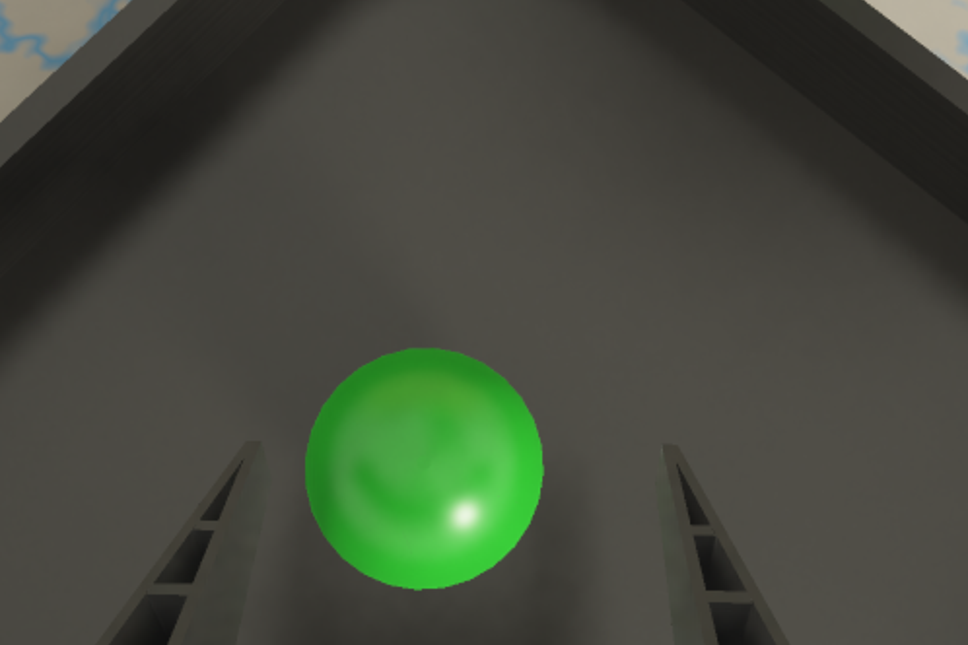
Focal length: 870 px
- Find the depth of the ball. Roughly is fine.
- about 0.16 meters
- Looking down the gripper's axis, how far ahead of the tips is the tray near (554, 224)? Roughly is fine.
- about 0.09 meters
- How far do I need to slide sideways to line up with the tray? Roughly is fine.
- right by 0.02 meters
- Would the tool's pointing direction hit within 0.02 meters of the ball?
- yes
